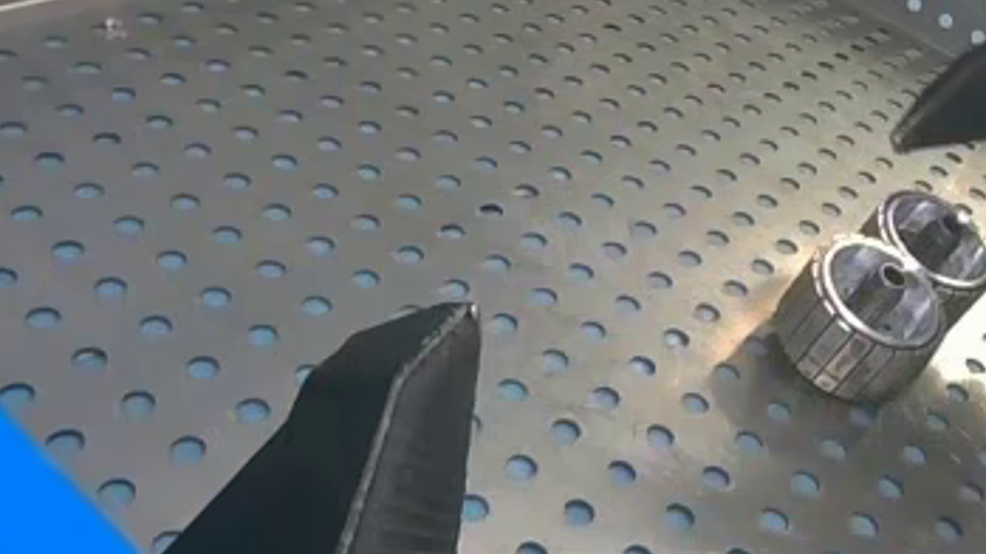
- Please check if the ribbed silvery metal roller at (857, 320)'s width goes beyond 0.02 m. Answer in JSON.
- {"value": true}
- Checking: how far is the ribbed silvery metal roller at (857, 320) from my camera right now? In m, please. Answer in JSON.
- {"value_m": 0.246}
